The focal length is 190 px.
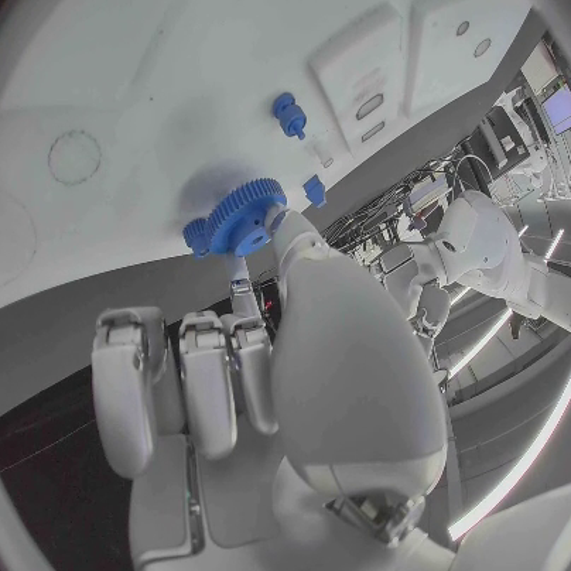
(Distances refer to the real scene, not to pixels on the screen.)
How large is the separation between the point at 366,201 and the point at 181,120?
505 millimetres

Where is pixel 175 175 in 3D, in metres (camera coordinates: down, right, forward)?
(-0.049, -0.062, 0.091)

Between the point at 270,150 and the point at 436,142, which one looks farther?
the point at 436,142

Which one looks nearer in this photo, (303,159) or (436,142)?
(303,159)

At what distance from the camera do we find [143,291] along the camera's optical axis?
179 mm

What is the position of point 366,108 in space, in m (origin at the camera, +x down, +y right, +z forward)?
(-0.103, 0.057, 0.107)

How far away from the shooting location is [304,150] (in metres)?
0.14

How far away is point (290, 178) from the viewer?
16.9 cm

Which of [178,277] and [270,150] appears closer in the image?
[270,150]

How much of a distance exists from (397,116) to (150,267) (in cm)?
26.0

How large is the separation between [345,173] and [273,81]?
172 mm

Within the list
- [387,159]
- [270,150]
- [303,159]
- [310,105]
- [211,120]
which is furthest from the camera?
[387,159]

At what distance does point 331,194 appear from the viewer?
0.28 meters

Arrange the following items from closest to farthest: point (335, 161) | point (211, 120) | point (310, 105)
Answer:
point (211, 120), point (310, 105), point (335, 161)

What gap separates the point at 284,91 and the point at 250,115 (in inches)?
0.81

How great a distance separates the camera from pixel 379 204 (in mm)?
491

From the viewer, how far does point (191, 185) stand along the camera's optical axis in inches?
4.15

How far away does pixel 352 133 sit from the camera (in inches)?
5.20

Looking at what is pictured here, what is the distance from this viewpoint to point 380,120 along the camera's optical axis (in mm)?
128

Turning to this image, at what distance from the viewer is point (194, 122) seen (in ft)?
0.23

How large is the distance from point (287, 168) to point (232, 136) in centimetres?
6.9

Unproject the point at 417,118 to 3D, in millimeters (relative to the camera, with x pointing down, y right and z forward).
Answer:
(-153, 146, 151)

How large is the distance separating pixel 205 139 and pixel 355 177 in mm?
243
